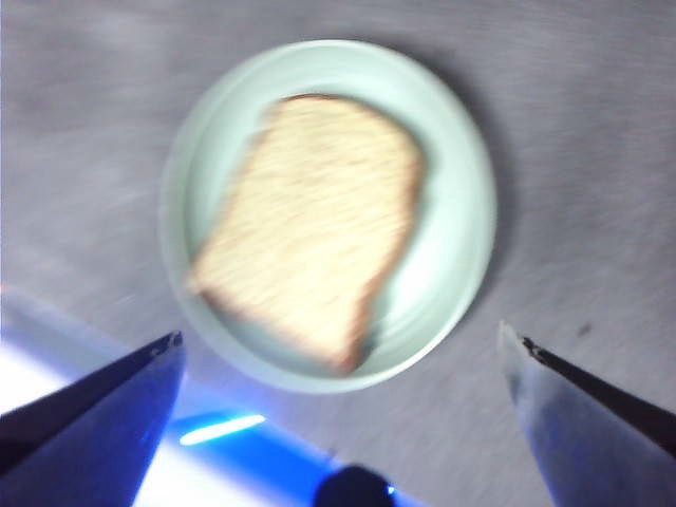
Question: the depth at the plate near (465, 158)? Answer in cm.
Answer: It's roughly 24.1 centimeters from the lens.

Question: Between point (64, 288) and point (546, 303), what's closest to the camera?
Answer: Point (546, 303) sits closer.

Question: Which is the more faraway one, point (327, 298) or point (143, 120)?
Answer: It's point (143, 120).

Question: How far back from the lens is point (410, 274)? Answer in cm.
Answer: It's 25.4 centimeters away.

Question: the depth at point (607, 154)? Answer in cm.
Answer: Its depth is about 22.4 centimeters.

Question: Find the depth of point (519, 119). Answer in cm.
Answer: I'd estimate 23.6 centimeters.

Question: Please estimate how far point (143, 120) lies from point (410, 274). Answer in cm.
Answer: I get 21.1 centimeters.

